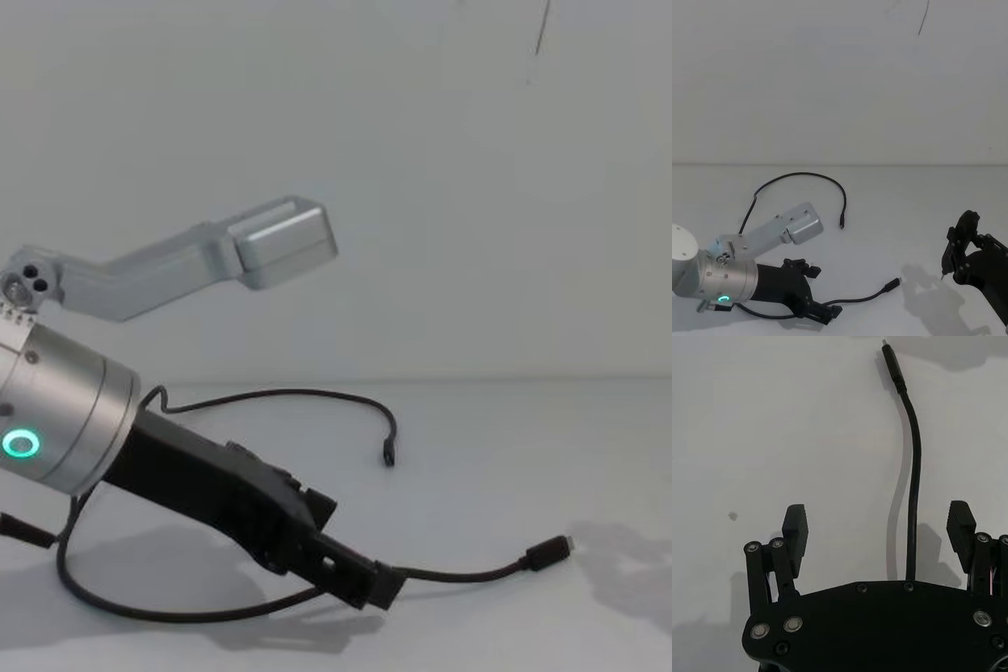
Input: Is the spot at pixel column 797, row 509 nearer the camera than the spot at pixel column 988, row 475, or is it the reverse?
Output: The spot at pixel column 797, row 509.
Input: How far is the silver-tipped plug at column 889, row 359 from me, looking through this camera? No need to be exact.
Output: 239 mm.
Input: Give the depth of the spot at pixel column 958, row 517 relative to the camera. No need to be exact.
Output: 156 mm.
